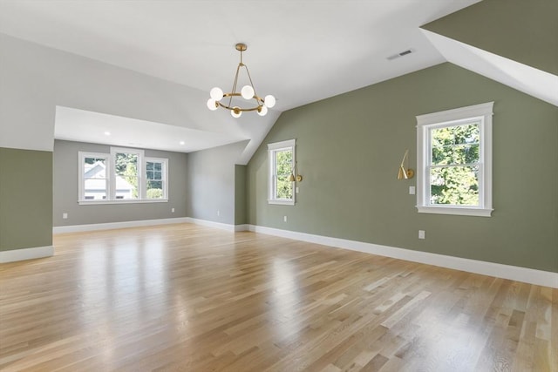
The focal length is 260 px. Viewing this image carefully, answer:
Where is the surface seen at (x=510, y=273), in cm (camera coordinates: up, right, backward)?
(-118, 310, -354)

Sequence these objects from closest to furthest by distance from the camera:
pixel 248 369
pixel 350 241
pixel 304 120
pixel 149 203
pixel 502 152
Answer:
pixel 248 369 → pixel 502 152 → pixel 350 241 → pixel 304 120 → pixel 149 203

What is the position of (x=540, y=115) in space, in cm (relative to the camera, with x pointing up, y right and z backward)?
(90, 334, -338)

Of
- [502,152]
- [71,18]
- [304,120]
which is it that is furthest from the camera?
[304,120]

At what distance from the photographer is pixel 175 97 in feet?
16.4

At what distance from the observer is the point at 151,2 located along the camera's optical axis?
2.76 m

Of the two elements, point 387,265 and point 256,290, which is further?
point 387,265

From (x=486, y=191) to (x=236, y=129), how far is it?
500cm

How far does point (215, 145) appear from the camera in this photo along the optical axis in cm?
800

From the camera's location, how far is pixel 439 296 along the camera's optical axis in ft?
9.82

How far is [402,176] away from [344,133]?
1534 millimetres

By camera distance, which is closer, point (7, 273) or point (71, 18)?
point (71, 18)

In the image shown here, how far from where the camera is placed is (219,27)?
126 inches

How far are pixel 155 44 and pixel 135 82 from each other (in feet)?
3.79

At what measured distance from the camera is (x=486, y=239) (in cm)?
376

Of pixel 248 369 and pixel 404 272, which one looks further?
pixel 404 272

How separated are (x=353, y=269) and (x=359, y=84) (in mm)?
3374

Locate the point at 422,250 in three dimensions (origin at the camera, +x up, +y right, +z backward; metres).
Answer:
(-1.06, 2.35, -4.34)

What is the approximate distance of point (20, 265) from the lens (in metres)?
4.16

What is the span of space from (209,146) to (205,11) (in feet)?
18.3

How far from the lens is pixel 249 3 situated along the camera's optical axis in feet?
9.16

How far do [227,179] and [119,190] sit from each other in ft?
11.3

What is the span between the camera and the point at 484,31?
109 inches
